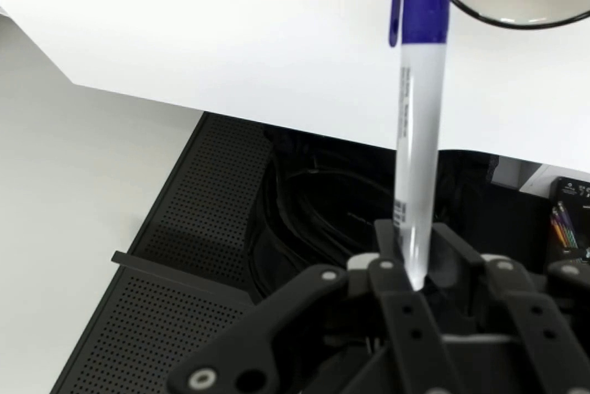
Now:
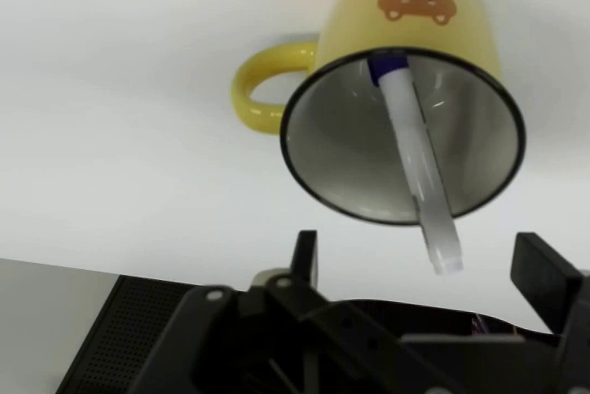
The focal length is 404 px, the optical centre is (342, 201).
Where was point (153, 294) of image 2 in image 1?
[223, 155]
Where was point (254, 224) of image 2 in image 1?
[353, 35]
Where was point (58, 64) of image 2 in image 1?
out of view
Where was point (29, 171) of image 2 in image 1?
out of view
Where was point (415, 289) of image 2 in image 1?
[523, 138]
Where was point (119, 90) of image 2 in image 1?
out of view
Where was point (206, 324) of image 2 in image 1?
on the gripper
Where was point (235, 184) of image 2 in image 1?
out of view
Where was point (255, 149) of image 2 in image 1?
out of view
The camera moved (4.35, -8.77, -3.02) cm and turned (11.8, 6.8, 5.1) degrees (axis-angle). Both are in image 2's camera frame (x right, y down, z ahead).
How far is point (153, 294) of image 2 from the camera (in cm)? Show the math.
Match in image 1: (223, 155)
Lens distortion: small
With the camera's turn undone = (223, 155) rotated by (-11.8, -6.8, -5.1) degrees = (169, 252)
Disparity in y = 252 − 294 = -42 px
Pixels from centre = 252 − 201 = 51 px
Depth = (focal length × move down − pixels from centre × move ahead) / disparity = (404 × (-8.77) − 51 × (-3.02)) / (-42) = (-3543.08 − (-154.02)) / (-42) = -3389.06 / (-42) = 80.7 cm
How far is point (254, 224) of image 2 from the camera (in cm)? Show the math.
Match in image 1: (353, 35)
Lens distortion: small
With the camera's turn undone = (353, 35) rotated by (-11.8, -6.8, -5.1) degrees = (295, 127)
Disparity in y = 127 − 224 = -97 px
Pixels from centre = 127 − 201 = -74 px
Depth = (focal length × move down − pixels from centre × move ahead) / disparity = (404 × (-8.77) − (-74) × (-3.02)) / (-97) = (-3543.08 − 223.48) / (-97) = -3766.56 / (-97) = 38.8 cm
